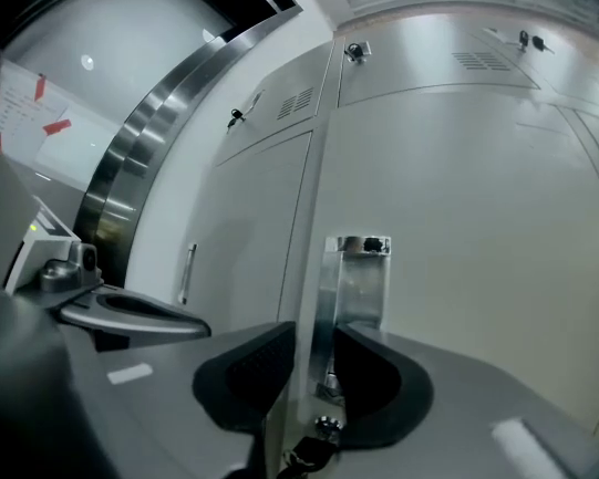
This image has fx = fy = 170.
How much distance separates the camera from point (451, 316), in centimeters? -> 6.8
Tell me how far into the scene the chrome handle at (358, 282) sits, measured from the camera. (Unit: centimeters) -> 10.5
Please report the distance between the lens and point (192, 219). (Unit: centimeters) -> 33.3
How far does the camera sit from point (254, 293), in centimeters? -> 16.3
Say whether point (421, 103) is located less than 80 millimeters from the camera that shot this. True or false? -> False.
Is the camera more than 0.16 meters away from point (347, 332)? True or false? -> False.
